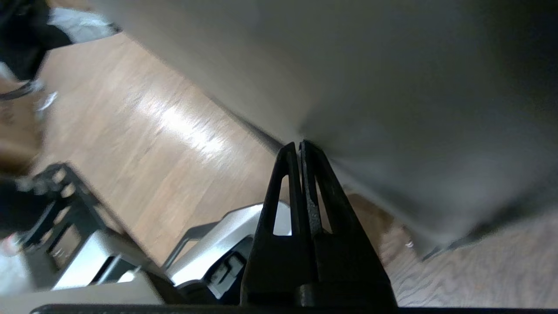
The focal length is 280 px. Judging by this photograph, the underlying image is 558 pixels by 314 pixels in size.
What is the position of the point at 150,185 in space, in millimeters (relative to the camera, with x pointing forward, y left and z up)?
(1156, 545, -110)

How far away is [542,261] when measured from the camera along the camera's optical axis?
0.55 metres

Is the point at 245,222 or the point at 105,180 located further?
the point at 105,180

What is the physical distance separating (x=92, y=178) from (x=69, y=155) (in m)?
0.32

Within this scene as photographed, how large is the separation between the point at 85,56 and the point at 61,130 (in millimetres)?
474

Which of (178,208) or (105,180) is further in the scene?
(105,180)

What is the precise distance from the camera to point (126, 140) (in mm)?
1293

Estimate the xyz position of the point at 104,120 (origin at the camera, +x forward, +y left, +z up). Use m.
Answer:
(1.415, 0.901, 0.194)

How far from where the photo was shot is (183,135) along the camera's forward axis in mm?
1123

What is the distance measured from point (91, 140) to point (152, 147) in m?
0.48

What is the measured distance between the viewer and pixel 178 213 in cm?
105.1

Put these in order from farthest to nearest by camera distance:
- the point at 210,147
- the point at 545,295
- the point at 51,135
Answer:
the point at 51,135, the point at 210,147, the point at 545,295

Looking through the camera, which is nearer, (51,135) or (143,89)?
(143,89)

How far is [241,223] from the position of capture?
22.33 inches

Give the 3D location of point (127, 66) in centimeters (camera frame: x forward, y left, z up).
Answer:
(143.9, 80.2, 47.7)

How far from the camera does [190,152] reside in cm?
108.5

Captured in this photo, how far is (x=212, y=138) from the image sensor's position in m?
1.04

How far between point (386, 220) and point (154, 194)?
2.931 ft

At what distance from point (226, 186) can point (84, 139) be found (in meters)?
1.01

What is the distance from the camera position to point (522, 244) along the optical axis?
1.884 ft

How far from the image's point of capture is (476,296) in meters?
0.58

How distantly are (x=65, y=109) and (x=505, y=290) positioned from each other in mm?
2136

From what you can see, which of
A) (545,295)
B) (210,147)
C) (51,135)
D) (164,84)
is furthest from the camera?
(51,135)
